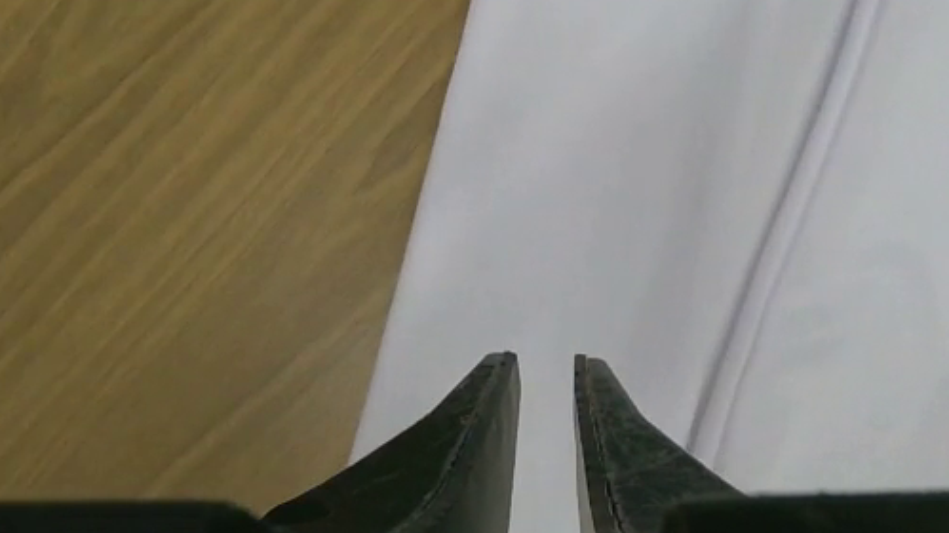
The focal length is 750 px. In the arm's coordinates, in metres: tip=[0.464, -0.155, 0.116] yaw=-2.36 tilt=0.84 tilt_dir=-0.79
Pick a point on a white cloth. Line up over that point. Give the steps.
White cloth: pixel (807, 86)
Where the gripper would land: (556, 321)
Gap right in the image ≈ 0.083 m
Gap up in the image ≈ 0.077 m
Image right, in the arm's axes = (cos(yaw), sin(yaw)) = (cos(-2.36), sin(-2.36)) = (-0.710, -0.704)
Image up, in the arm's axes = (-sin(yaw), cos(yaw)) = (0.704, -0.710)
Move = gap right × image right + gap up × image up = 0.083 × (-0.710, -0.704) + 0.077 × (0.704, -0.710) = (-0.005, -0.113) m
New position = tip + move = (0.464, -0.155) + (-0.005, -0.113) = (0.459, -0.268) m
Length of the move = √((-0.005)² + (-0.113)²) = 0.113 m
Lined up before moving (within 0.02 m)? 0.113 ≥ 0.02, so no
